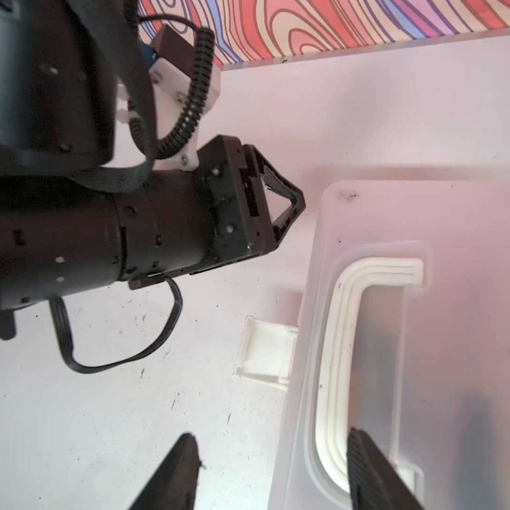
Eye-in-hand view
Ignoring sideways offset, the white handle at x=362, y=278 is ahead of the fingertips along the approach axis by 0.11 metres.
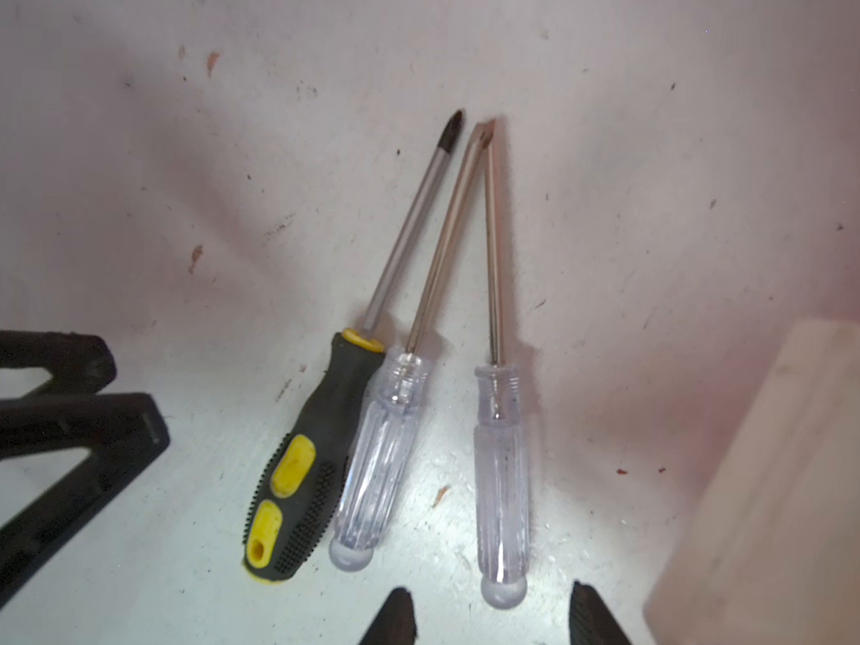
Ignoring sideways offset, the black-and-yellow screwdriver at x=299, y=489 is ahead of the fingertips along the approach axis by 0.04 metres.
